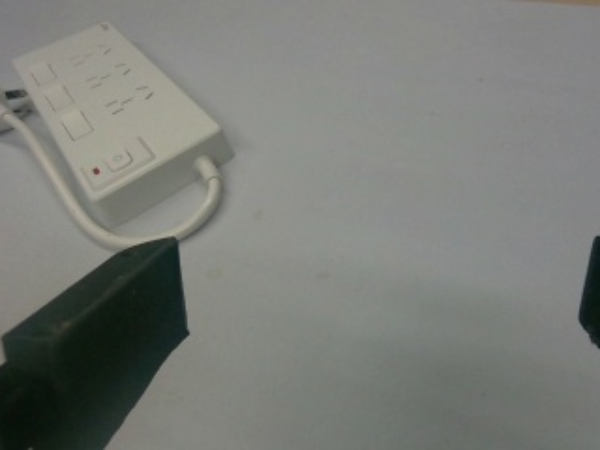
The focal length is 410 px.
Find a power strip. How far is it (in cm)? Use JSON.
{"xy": [132, 130], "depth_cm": 26.0}
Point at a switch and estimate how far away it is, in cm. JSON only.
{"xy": [74, 120], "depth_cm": 27.3}
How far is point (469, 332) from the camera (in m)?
0.184
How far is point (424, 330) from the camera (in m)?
0.187
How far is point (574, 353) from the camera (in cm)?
17.5
